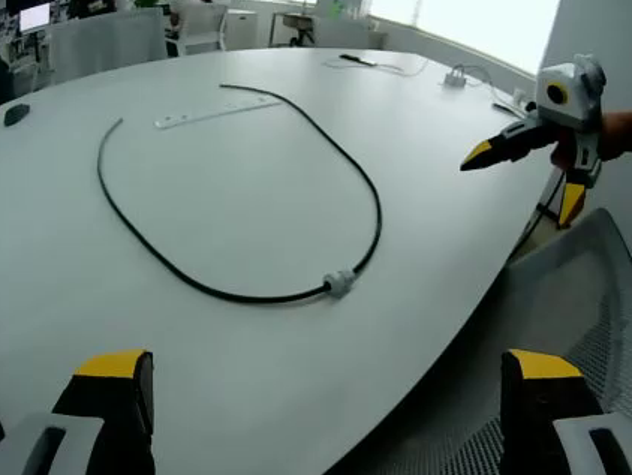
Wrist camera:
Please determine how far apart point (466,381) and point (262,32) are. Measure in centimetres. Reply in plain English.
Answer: The straight-line distance between point (466,381) and point (262,32) is 418.2 centimeters.
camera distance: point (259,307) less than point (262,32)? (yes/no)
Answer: Yes
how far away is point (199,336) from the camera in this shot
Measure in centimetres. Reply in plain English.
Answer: The range from the camera to point (199,336) is 25.7 centimeters.
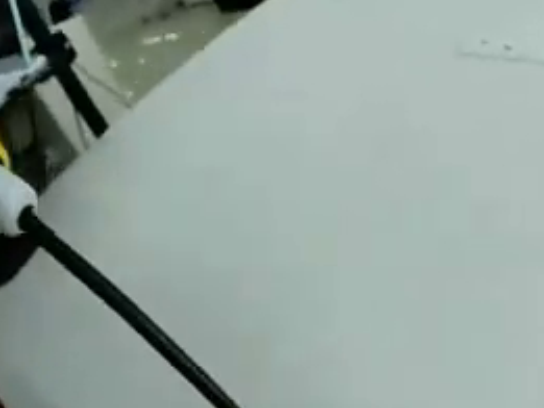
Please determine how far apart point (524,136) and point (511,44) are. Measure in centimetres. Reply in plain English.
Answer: The straight-line distance between point (524,136) and point (511,44) is 19.7 centimeters.
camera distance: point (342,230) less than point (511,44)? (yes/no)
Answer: Yes
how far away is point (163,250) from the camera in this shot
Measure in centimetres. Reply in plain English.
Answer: The range from the camera to point (163,250) is 39.5 centimeters.
